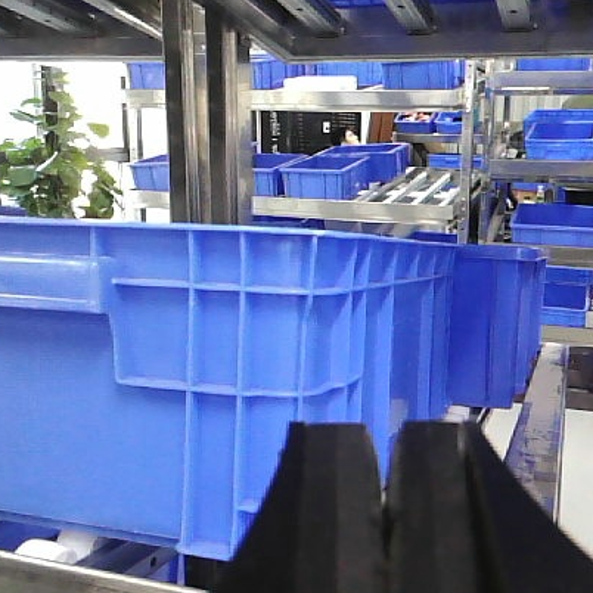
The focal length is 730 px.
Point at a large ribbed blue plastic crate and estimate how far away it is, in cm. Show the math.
Location: (111, 373)
Edges: (170, 544), (183, 224)
Span in pixels = sqrt((183 - 170)^2 + (544 - 224)^2) = 320 px
Physical span ≈ 16.0 cm
Distance from the camera = focal length * physical span / span in pixels = 730 * 16.0 / 320 = 36.5 cm
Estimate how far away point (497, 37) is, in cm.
108.5
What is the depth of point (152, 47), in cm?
119.7
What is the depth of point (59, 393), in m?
0.372
